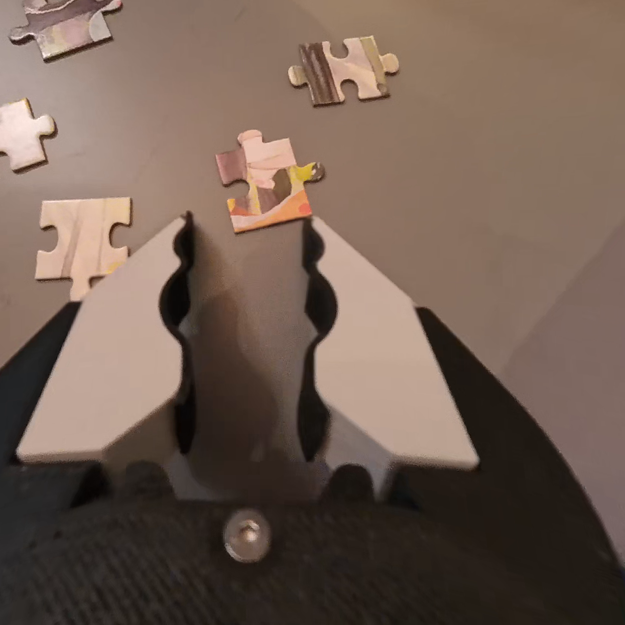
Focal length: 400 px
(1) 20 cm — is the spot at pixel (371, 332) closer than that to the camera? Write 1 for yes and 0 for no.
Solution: 1
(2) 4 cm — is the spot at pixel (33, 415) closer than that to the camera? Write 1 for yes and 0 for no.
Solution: 0
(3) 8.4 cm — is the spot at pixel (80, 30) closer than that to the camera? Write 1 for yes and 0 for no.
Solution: 0
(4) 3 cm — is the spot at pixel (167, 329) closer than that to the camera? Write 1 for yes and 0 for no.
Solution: 0
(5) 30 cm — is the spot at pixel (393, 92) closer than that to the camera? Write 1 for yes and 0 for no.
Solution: 1
